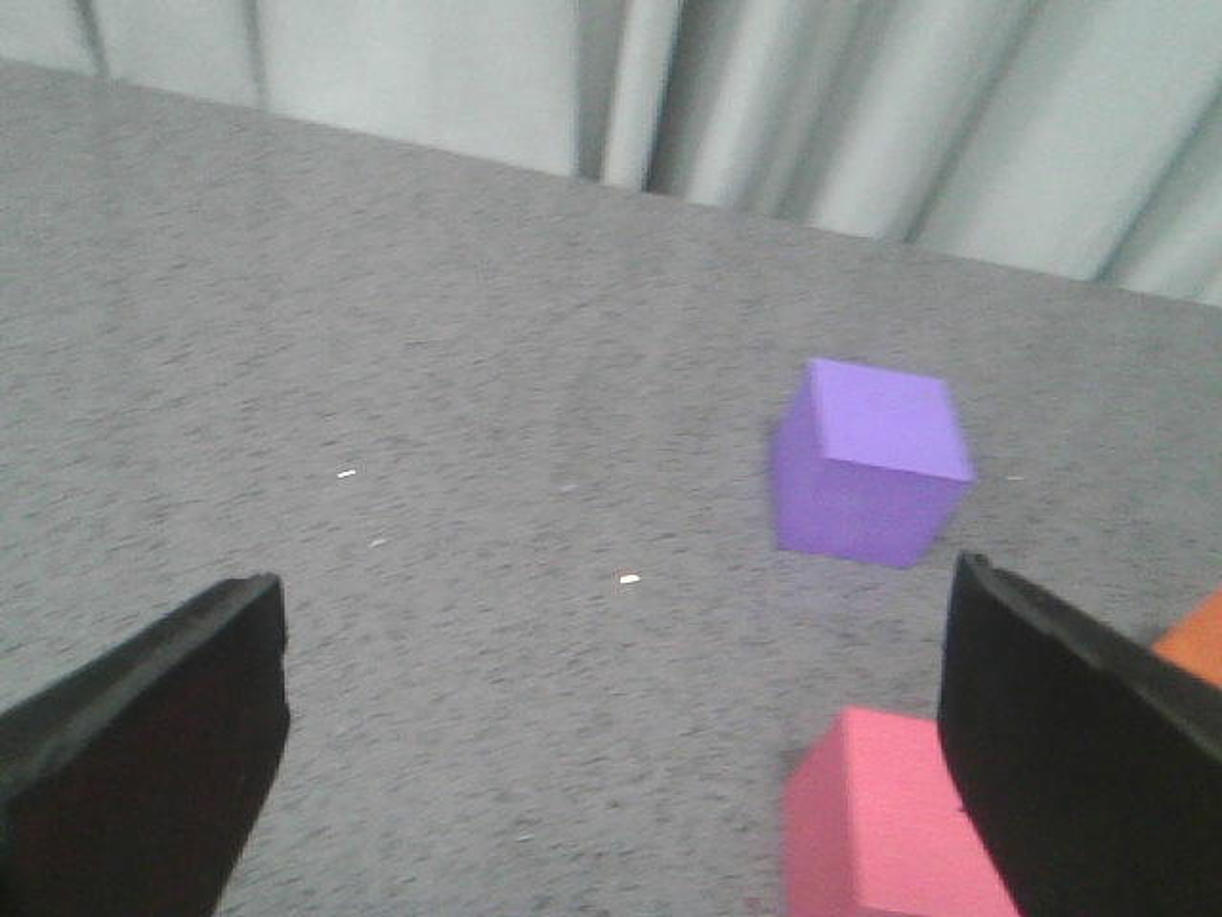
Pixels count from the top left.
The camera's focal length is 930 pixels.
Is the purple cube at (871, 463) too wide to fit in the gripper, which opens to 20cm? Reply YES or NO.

NO.

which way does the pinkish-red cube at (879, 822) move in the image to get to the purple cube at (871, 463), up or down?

Up.

